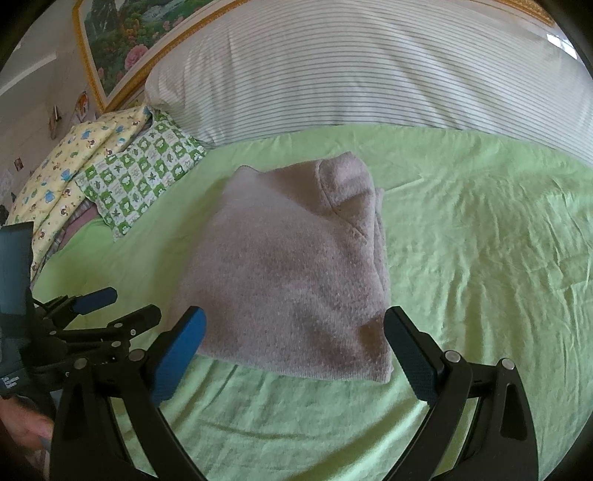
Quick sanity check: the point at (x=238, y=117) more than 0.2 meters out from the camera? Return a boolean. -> true
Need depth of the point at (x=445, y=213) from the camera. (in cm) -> 26.2 centimeters
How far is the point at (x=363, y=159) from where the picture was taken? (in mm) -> 360 millimeters
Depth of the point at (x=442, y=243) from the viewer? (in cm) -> 23.8 centimeters
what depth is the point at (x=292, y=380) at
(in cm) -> 17.9 centimeters
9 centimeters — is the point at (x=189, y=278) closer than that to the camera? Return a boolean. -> false
